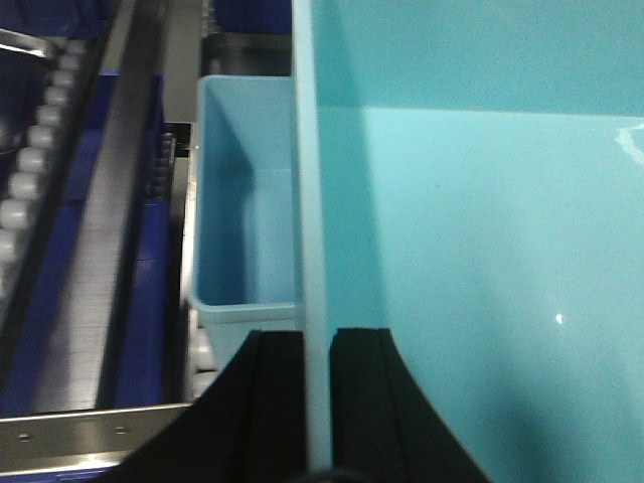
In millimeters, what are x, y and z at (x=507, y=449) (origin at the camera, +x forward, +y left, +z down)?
(183, -72, 84)

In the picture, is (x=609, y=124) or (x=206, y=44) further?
(x=206, y=44)

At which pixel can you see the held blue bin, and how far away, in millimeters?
[484, 252], 210 millimeters

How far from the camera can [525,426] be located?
0.187 metres

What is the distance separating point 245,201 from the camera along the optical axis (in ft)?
1.693

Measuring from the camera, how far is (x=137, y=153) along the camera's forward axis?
0.474m

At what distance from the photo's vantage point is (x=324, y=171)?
0.743ft

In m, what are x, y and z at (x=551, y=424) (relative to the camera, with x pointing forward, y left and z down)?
(0.189, -0.091, 0.077)

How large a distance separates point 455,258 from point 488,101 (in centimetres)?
8.1

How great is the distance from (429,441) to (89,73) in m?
0.625

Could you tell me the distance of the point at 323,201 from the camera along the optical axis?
8.68 inches

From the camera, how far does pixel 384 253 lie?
0.211 meters

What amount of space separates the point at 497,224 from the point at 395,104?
0.242 ft

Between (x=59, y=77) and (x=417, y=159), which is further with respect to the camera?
(x=59, y=77)

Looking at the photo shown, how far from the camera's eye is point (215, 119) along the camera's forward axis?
0.476 meters

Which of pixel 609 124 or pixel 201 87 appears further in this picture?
pixel 201 87

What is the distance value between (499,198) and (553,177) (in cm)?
2.9

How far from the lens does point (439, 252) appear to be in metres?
0.209
